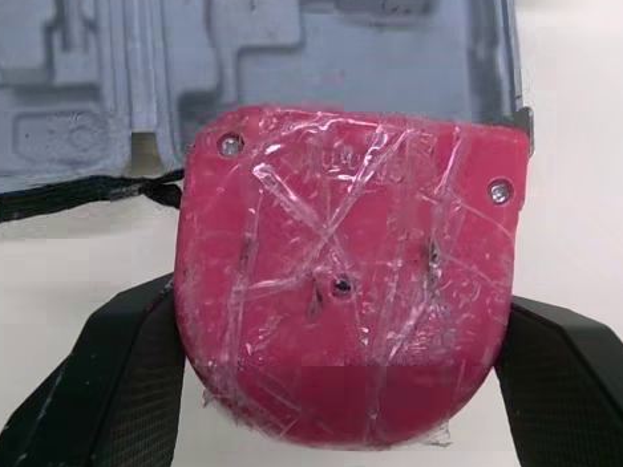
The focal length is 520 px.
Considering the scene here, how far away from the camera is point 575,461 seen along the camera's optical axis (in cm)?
7.0

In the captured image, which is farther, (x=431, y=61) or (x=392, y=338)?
(x=431, y=61)

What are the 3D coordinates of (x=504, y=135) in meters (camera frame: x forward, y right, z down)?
(0.091, 0.033, -0.017)

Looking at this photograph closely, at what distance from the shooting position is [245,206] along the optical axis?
0.283 feet

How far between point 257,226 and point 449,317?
3.5 centimetres

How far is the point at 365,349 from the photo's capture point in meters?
0.085

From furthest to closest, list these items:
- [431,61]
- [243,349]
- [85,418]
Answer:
1. [431,61]
2. [243,349]
3. [85,418]

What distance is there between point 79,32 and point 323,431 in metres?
0.146

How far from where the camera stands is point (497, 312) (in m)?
0.087

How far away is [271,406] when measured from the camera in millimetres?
84

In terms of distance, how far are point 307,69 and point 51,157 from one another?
90 millimetres

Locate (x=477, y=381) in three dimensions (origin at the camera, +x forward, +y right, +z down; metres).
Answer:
(0.087, 0.028, 0.025)

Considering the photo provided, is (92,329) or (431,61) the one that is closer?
(92,329)

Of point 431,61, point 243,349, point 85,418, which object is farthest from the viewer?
point 431,61

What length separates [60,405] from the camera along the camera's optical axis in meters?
0.060

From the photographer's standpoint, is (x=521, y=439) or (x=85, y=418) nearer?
(x=85, y=418)

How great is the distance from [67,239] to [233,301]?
0.366ft

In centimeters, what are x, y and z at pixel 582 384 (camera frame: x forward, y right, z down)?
(7.0, 3.7, 2.1)

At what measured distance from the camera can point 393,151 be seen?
0.089 meters

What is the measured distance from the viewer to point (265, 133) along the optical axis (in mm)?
88

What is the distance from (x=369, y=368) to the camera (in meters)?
0.084

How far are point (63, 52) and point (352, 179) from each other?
12.3 cm

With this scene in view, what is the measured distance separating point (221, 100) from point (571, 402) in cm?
13.9
